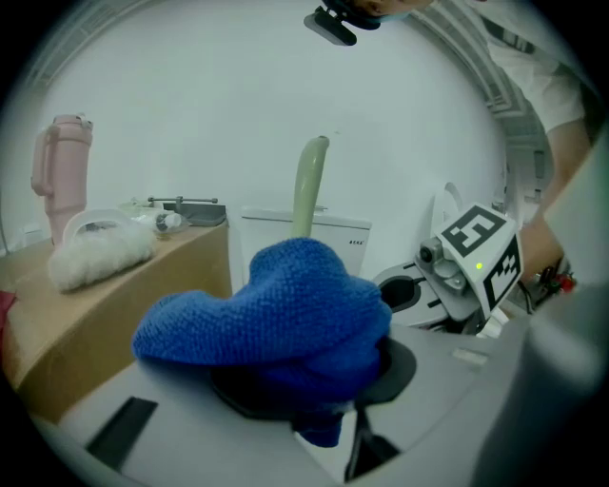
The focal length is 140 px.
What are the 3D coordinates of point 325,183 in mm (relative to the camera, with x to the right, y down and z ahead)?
(81, -240, 547)

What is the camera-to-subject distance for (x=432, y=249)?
12.0cm

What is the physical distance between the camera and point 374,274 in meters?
0.726

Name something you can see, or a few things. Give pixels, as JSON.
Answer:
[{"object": "cloth", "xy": [285, 313]}]

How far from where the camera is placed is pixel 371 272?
718 mm

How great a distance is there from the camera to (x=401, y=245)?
712 millimetres

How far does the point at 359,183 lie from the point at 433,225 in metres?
0.444

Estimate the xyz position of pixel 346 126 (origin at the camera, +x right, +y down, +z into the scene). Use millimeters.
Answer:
(170, -485, 486)

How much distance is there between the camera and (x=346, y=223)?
0.375m

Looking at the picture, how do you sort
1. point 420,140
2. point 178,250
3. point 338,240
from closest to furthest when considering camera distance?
point 178,250, point 338,240, point 420,140

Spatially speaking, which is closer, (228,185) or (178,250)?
(178,250)

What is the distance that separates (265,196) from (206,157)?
28.4 centimetres

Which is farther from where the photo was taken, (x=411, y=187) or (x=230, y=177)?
(x=411, y=187)

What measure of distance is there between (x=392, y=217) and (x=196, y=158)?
904mm

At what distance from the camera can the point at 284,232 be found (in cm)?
34.6

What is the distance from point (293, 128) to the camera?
1.510ft

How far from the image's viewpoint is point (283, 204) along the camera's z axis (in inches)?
21.01

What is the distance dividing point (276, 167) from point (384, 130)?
20.94 inches
